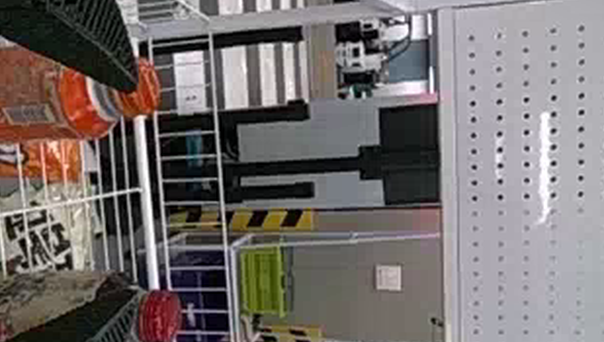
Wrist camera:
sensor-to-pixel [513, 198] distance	425 mm
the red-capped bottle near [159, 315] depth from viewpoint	291 mm
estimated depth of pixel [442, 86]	431 mm
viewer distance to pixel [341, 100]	2151 mm
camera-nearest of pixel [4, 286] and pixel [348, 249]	Pixel [4, 286]
